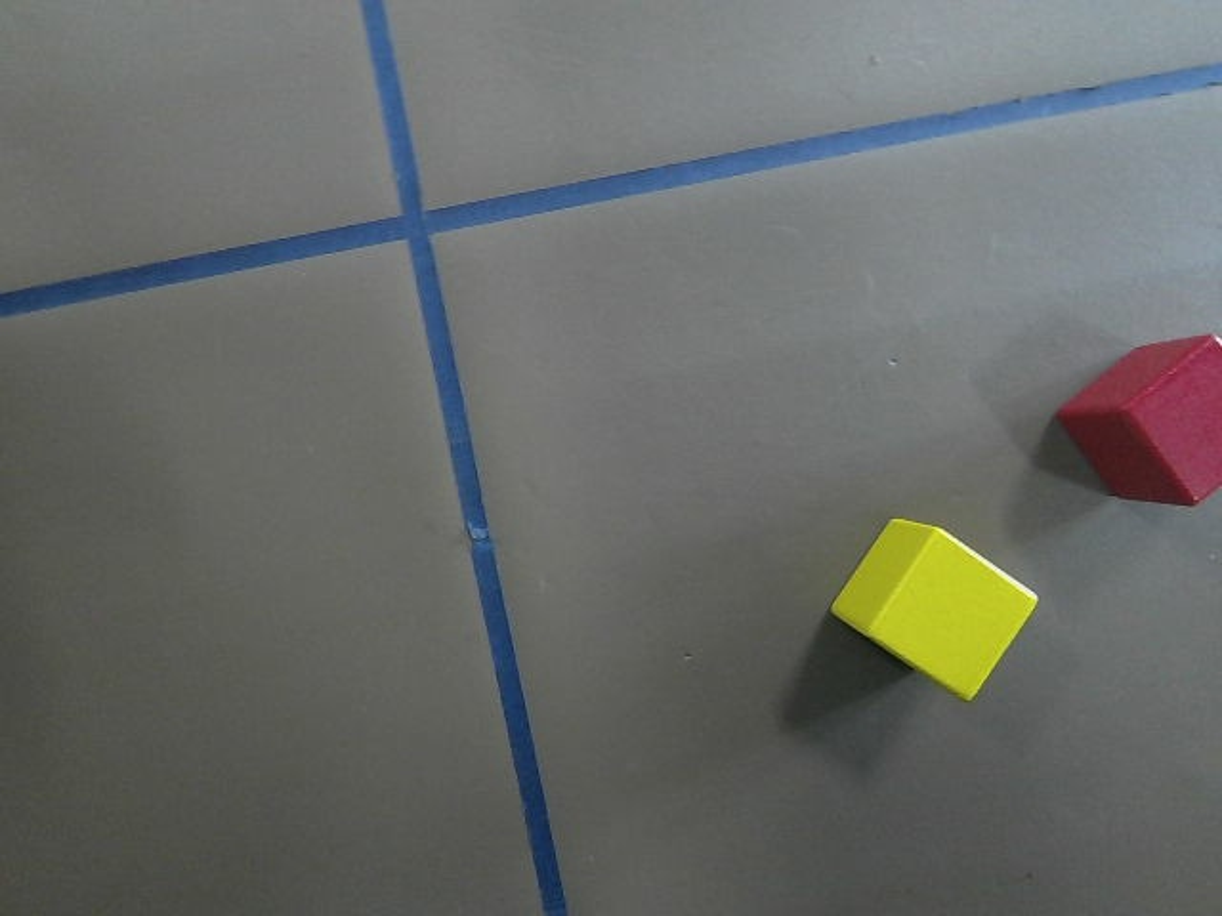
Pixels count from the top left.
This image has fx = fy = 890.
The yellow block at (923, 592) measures 6.0 centimetres across.
